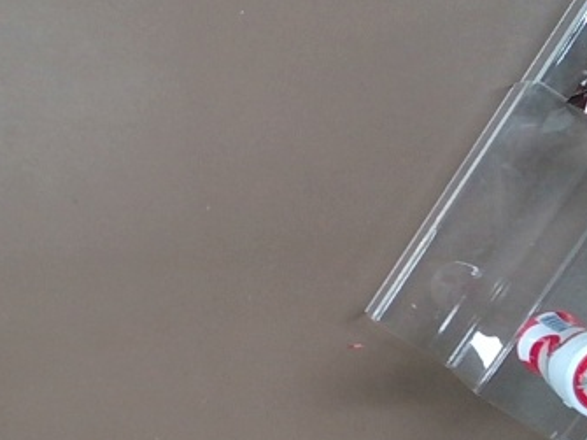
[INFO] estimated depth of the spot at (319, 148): 582mm
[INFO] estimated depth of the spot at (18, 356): 586mm
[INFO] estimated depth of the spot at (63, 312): 584mm
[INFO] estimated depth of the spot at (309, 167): 583mm
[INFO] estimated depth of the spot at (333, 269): 593mm
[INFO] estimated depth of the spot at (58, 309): 583mm
